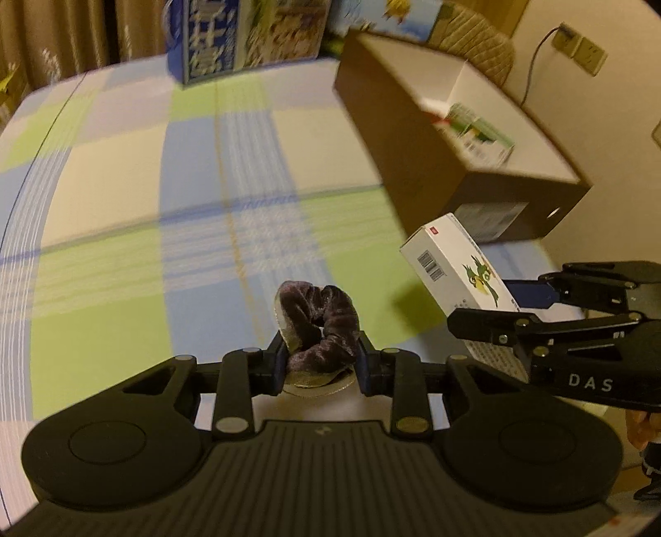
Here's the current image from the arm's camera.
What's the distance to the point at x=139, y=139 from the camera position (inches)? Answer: It's roughly 12.7 inches from the lens.
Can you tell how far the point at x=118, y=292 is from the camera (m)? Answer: The depth is 0.224 meters.
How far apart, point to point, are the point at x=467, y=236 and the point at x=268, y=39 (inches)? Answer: It comes to 18.6 inches.
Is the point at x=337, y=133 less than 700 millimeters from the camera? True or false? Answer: true
